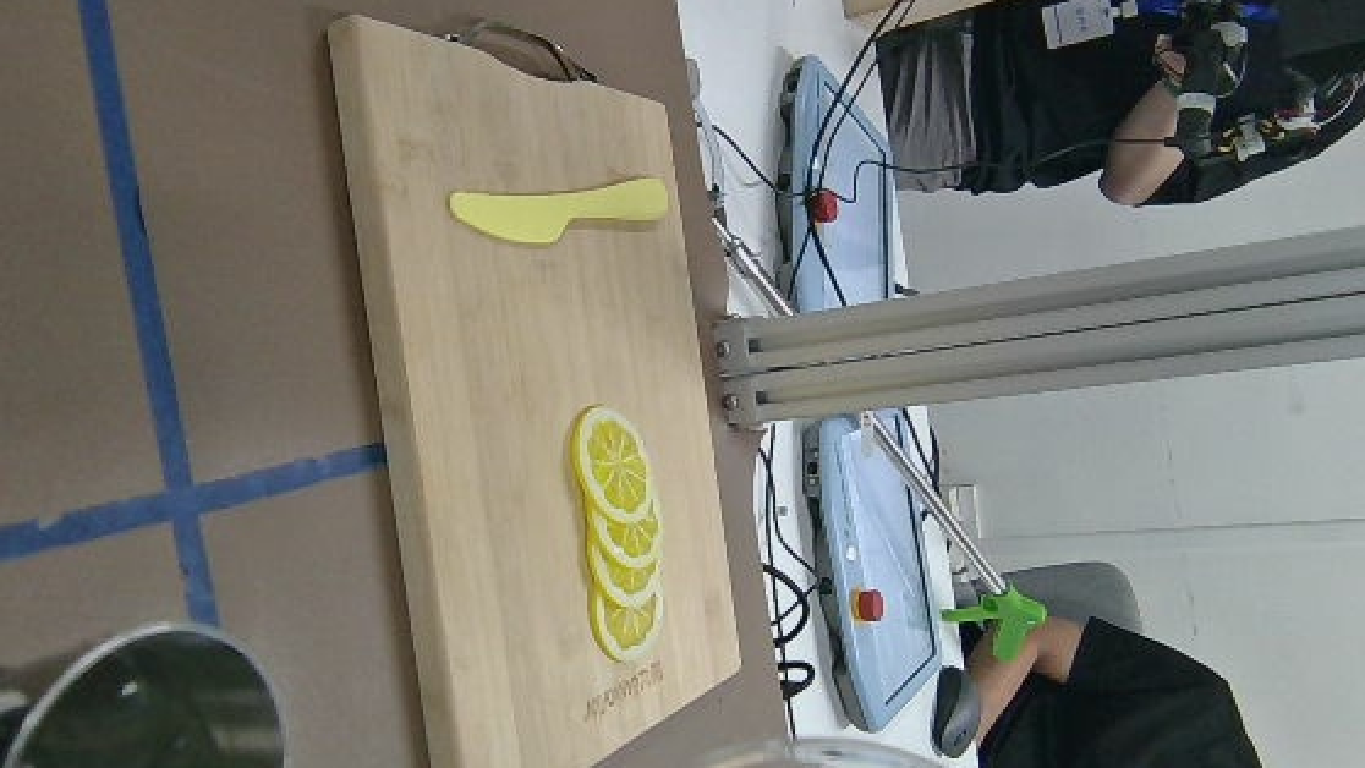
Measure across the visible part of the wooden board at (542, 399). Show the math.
Physical span ≈ 32.3 cm
Opposite edges: (495, 61), (594, 761)
Span in pixels = √((594 - 495)² + (761 - 61)²) = 707 px
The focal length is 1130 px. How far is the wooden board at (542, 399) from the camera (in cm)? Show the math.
Distance from the camera = focal length · physical span / span in pixels = 1130 · 32.3 / 707 = 51.6 cm
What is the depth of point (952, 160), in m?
1.551
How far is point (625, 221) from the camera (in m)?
0.588
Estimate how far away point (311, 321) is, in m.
0.426
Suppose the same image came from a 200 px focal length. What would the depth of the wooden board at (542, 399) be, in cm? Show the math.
Distance from the camera = focal length · physical span / span in pixels = 200 · 32.3 / 707 = 9.1 cm
